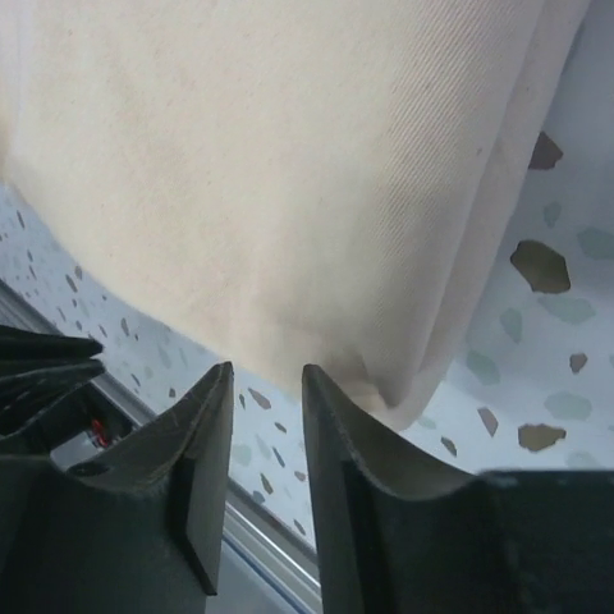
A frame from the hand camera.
<question>How far ahead, along the approach direction, is the cloth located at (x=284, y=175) from the gripper fingers? [mm] Roughly is fine.</question>
<answer>39</answer>
<question>gripper axis vs the cloth: inside 30 mm? (yes/no)</question>
<answer>no</answer>
